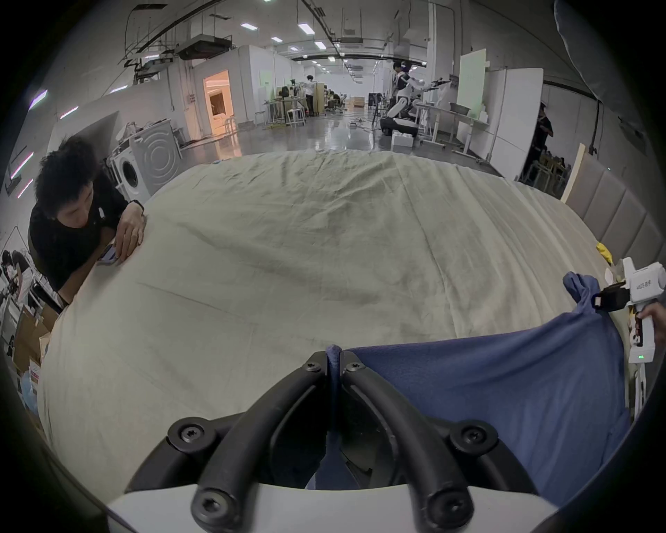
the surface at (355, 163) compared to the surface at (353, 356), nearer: The surface at (353, 356).
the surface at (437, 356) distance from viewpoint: 13.5 cm.
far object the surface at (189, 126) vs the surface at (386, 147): The surface at (189, 126).
